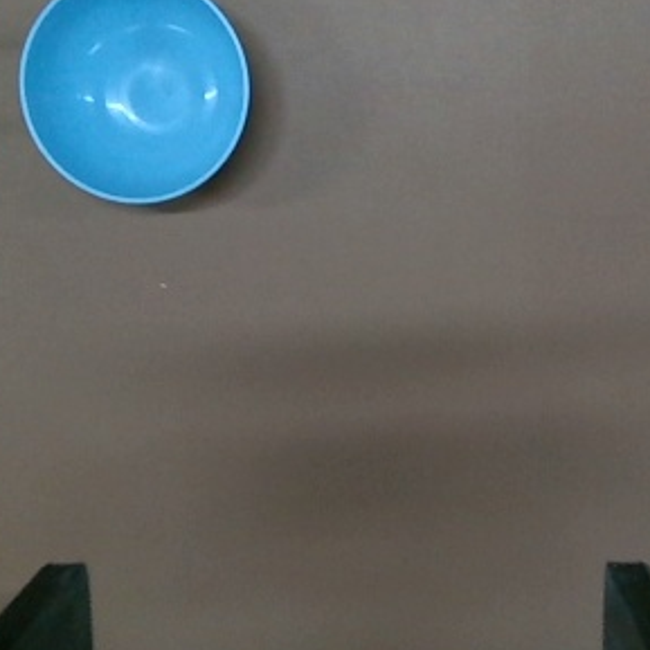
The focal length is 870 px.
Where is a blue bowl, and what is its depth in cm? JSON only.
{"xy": [136, 68], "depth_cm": 54.3}
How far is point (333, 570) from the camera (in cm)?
59.0
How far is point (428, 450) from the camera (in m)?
0.579
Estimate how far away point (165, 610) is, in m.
0.597
